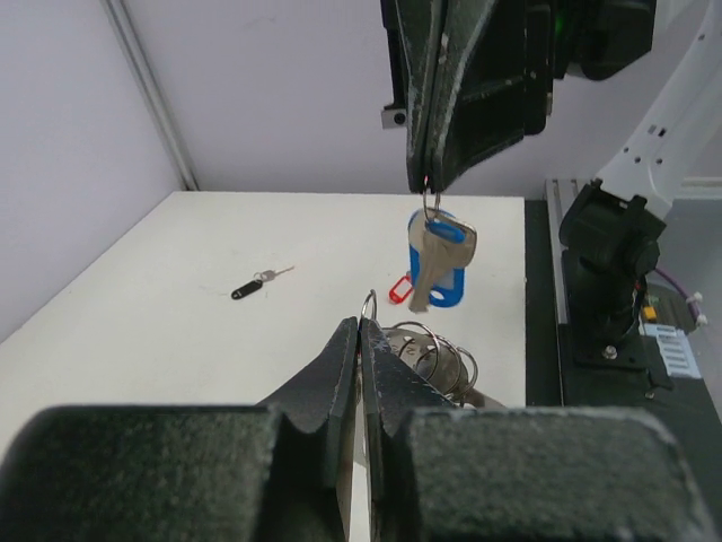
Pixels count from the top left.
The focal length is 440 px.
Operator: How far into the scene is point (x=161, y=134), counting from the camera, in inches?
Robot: approx. 34.8 inches
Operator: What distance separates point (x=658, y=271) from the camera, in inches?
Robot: approx. 21.1 inches
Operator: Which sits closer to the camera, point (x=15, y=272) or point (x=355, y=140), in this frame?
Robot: point (x=15, y=272)
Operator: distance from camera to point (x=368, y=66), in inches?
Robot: approx. 28.3 inches
